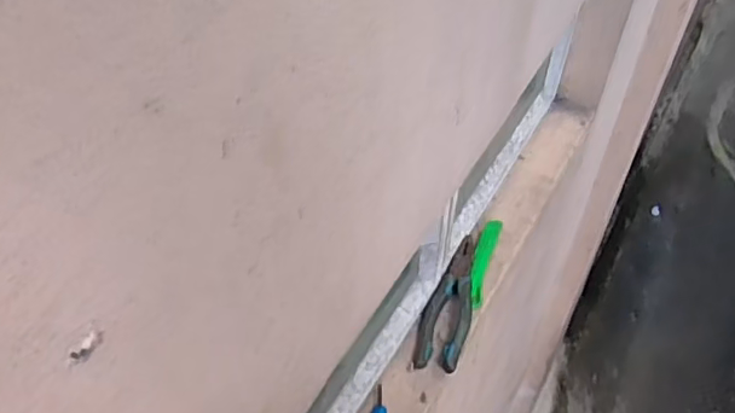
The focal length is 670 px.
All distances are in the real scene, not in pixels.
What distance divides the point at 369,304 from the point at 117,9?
27.2cm

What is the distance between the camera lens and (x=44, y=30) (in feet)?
0.427

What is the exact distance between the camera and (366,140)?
29.2 centimetres

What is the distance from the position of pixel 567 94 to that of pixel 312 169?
0.965 meters

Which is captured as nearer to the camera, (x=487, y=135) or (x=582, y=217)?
(x=487, y=135)

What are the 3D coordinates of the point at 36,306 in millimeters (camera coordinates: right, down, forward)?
(-77, 23, 156)

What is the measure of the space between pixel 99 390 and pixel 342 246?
5.90 inches

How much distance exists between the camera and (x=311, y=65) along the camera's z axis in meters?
0.225

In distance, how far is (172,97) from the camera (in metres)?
0.168

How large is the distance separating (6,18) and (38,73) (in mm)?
13

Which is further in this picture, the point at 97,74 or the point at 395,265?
the point at 395,265

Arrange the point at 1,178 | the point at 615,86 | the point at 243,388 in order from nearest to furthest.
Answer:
the point at 1,178 < the point at 243,388 < the point at 615,86

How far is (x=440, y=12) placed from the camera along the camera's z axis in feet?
1.032

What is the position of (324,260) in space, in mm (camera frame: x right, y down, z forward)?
(-20, 25, 307)

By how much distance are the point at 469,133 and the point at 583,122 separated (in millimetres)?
750

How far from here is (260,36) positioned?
7.59 inches

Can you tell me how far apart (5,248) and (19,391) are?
42 millimetres

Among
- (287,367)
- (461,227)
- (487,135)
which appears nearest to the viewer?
(287,367)

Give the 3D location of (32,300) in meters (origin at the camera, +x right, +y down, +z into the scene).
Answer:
(-0.077, 0.021, 0.154)

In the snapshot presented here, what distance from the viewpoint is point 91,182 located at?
0.509ft

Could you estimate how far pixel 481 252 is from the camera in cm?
91.2

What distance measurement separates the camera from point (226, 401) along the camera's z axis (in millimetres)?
272
